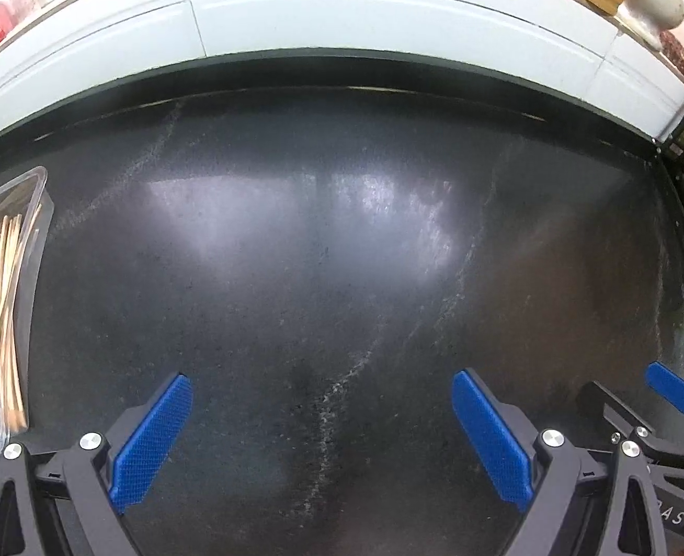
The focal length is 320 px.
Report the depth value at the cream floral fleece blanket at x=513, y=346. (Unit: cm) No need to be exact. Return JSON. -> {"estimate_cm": null}
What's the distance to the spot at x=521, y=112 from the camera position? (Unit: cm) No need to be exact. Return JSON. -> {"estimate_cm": 30}
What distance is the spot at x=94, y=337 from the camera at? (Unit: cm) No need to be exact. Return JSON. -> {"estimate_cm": 19}
